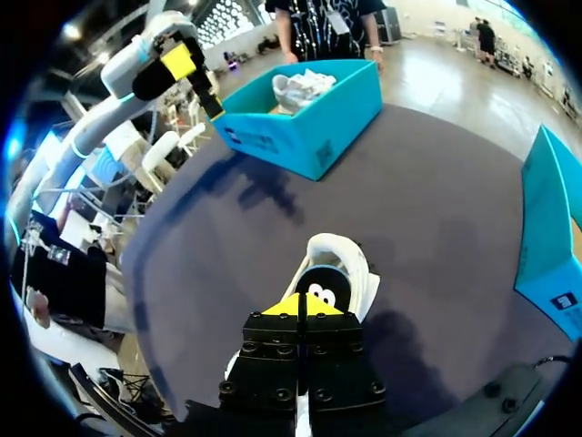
Query: what depth is the spot at pixel column 294, row 165 at
Result: 35.9 centimeters.
Query: what depth is the spot at pixel column 167, row 143 at
Result: 123.5 centimeters.
Query: what depth is the spot at pixel column 321, row 281 at
Result: 16.9 centimeters.
Query: what depth is the spot at pixel column 236, row 285 at
Result: 30.5 centimeters.
